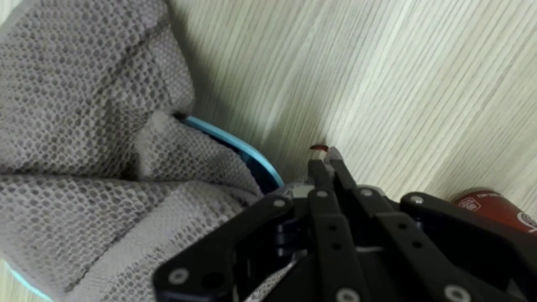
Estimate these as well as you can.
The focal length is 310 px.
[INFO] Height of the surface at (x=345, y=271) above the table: 5.8 inches
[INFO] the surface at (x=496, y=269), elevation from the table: 5.1 inches
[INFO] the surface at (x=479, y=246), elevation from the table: 4.9 inches
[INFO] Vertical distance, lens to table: 7.9 inches
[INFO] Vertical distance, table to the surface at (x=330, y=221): 4.9 inches
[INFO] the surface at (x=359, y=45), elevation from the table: 0.0 inches
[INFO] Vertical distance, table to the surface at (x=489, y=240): 5.0 inches
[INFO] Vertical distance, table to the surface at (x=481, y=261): 5.0 inches
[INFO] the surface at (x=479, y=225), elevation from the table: 4.8 inches
